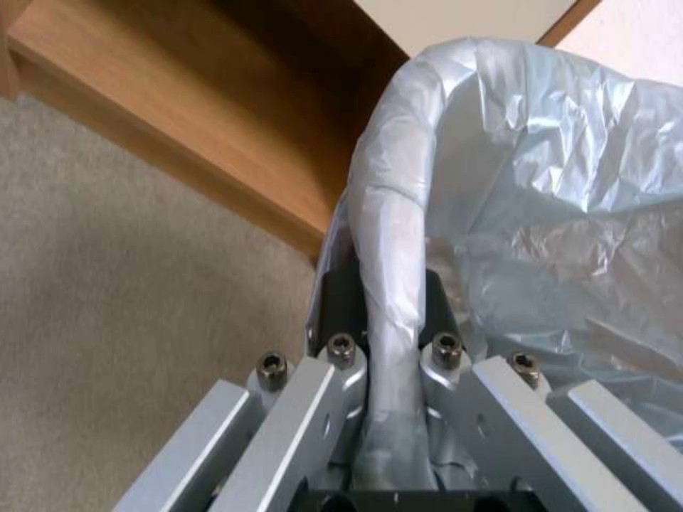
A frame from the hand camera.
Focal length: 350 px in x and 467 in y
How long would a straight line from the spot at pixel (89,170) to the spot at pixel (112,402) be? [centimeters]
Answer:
18.9 centimeters.
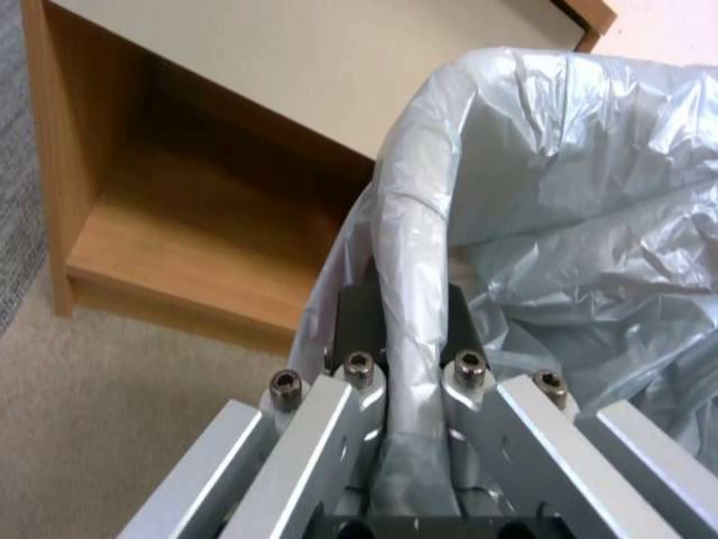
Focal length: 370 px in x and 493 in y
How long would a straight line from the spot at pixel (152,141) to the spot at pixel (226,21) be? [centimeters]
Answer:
32.0 centimeters.
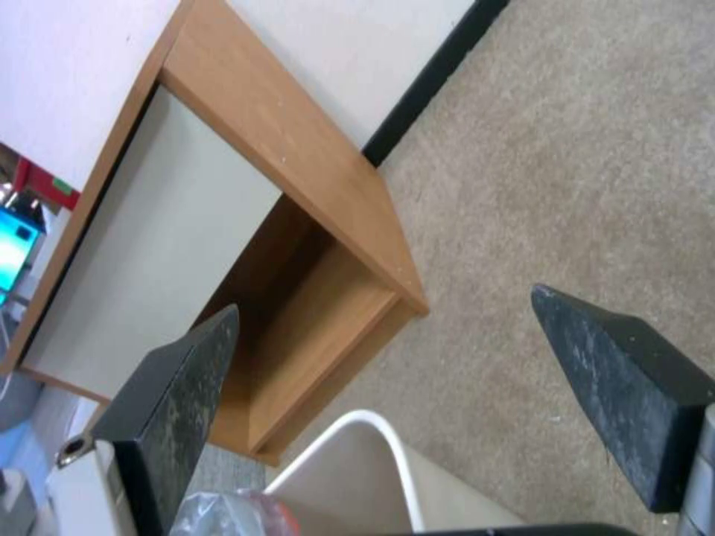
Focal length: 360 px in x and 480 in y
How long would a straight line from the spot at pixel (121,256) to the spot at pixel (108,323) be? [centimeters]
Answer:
8.9 centimeters.
